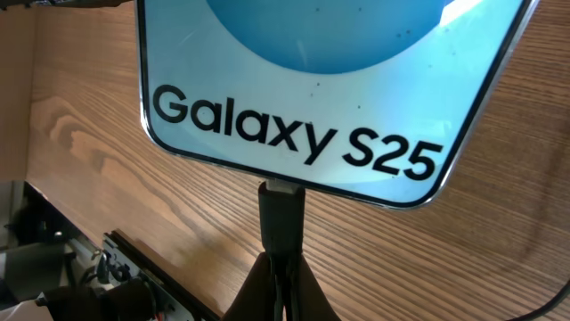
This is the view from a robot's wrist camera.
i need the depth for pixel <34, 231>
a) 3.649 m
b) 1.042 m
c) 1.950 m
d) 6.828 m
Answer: c
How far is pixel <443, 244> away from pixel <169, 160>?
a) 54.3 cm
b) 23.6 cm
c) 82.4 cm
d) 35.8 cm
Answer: d
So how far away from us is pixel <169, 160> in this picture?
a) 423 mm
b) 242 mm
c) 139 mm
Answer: a
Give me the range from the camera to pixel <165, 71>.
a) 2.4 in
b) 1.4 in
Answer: a
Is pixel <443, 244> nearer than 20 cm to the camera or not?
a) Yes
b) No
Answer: b
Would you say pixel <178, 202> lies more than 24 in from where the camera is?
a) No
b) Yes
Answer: a
